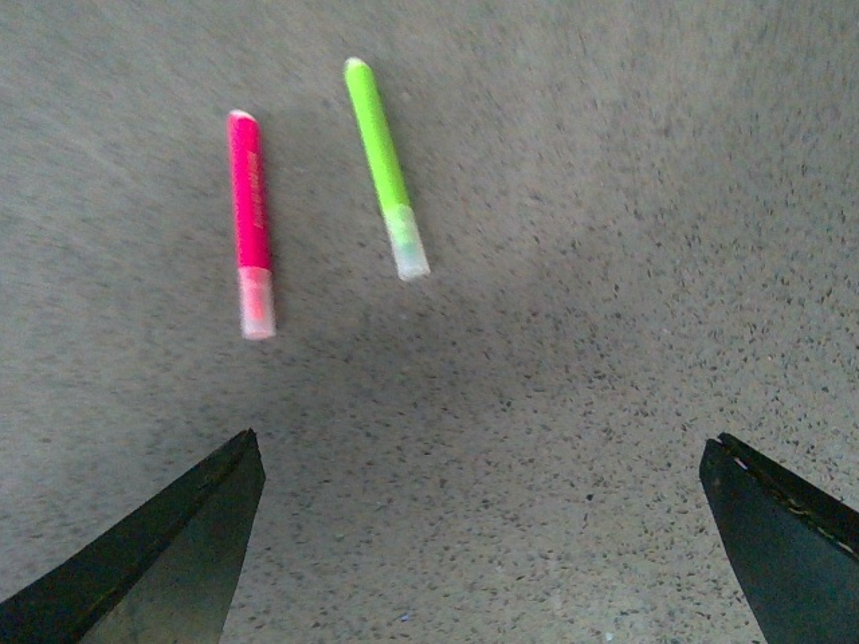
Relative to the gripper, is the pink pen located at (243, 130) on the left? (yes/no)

Yes.

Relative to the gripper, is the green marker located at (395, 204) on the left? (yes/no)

Yes.

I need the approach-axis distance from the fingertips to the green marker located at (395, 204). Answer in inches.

7.6 inches or so.

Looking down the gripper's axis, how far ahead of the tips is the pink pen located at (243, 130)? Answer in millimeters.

The pink pen located at (243, 130) is 242 millimeters ahead.

